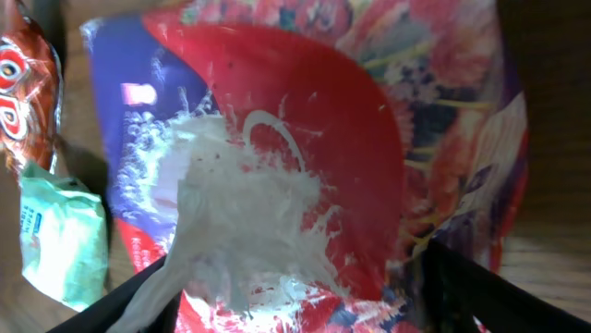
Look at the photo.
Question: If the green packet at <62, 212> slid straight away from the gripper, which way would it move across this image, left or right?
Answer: Left

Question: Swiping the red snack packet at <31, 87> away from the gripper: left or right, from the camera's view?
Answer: Left

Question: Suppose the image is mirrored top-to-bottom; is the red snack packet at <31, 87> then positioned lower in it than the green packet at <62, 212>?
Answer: Yes

